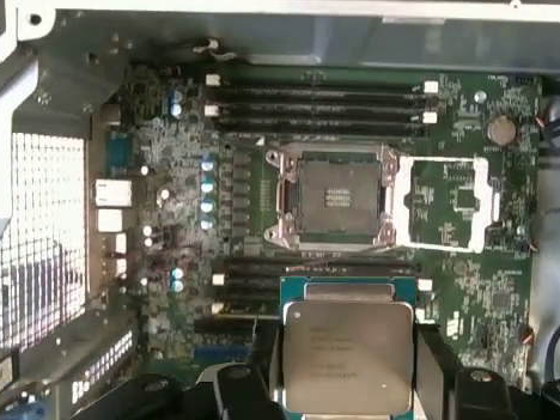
(1) Which is closer: pixel x=56, y=376, pixel x=206, y=254?
Solution: Pixel x=56, y=376.
(2) Camera-to-pixel x=535, y=308 range (millimeters)?
Solution: About 352 mm.
(3) Which one is more in the foreground, pixel x=20, y=400 or pixel x=394, y=152?
Solution: Pixel x=20, y=400.
(4) depth of pixel x=92, y=321
In millimeters, please.
Solution: About 313 mm.
